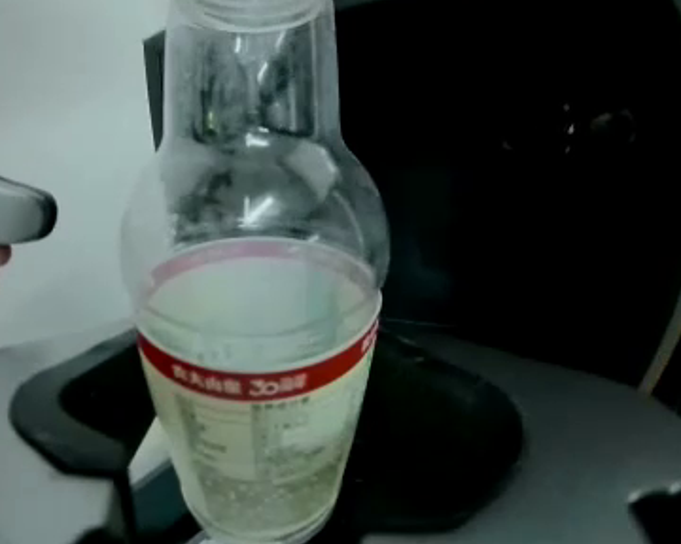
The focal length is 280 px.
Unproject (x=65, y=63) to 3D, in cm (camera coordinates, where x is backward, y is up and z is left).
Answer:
(-24.6, 33.1, 45.8)

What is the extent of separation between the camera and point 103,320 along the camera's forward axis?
455 millimetres

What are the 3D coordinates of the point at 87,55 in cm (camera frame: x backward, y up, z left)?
(-27.7, 36.9, 44.4)

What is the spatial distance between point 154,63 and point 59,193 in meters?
0.372

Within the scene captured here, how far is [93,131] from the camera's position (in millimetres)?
344

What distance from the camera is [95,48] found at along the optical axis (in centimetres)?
28.3

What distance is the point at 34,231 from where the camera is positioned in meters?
0.077

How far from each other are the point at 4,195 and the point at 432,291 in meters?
0.492

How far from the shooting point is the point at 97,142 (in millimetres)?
358

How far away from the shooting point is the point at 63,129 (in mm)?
290

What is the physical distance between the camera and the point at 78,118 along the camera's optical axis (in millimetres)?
308

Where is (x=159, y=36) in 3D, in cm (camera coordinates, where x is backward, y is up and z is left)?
(-13.7, 17.5, 13.2)

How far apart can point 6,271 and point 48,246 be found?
83 millimetres

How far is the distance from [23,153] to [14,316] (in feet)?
0.903

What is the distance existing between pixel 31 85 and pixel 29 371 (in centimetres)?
50.3

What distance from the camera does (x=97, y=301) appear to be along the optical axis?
0.437m

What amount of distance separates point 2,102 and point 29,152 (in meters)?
0.093

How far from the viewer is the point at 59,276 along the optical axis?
1.174ft
